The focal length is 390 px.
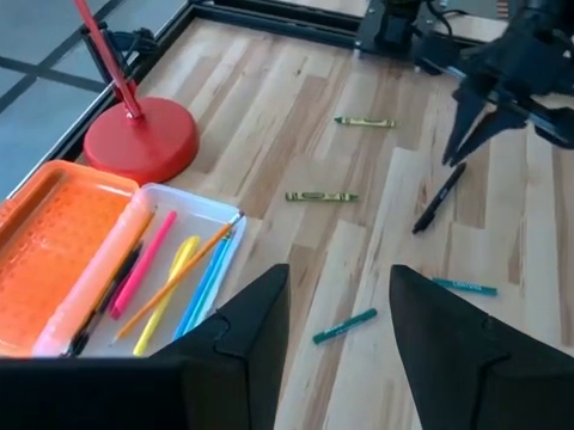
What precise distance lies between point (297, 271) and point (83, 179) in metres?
0.298

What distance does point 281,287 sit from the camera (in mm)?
90

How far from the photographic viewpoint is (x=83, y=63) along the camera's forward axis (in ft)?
6.626

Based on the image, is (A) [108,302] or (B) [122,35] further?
(B) [122,35]

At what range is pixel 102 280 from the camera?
0.419 metres

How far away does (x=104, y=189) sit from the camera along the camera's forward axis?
498mm

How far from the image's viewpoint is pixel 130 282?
42.1 cm

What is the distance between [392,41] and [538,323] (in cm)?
47.6

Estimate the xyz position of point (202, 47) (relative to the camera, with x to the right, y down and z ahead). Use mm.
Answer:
(-144, -288, 672)

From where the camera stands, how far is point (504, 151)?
539 mm

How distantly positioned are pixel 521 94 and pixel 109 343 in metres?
0.470

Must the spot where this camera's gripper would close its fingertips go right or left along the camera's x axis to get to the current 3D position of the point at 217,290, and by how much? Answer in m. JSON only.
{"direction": "left", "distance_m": 0.092}

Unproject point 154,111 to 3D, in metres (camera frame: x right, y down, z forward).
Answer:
(-0.181, -0.142, 0.545)

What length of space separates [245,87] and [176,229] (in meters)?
0.272

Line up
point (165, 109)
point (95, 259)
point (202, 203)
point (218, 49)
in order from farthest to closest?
point (218, 49) > point (165, 109) > point (202, 203) > point (95, 259)

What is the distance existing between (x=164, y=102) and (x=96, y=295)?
0.923 ft

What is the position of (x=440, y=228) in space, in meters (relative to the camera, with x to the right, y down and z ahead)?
(0.191, 0.017, 0.469)

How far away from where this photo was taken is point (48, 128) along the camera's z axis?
1.759m

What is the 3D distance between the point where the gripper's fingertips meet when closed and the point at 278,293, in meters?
0.029

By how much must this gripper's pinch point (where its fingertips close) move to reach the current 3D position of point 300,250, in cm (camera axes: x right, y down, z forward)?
(0.0, 2.1, 34.7)

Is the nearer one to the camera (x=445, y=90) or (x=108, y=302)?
(x=108, y=302)

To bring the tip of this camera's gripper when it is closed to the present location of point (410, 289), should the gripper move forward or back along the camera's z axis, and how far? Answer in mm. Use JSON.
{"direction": "back", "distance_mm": 22}

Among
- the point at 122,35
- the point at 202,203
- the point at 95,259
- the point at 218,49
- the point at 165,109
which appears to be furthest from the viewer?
the point at 218,49

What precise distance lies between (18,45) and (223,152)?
2187mm

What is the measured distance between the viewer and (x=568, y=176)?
0.513 meters

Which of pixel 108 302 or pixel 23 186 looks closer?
pixel 108 302

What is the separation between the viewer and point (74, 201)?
492mm
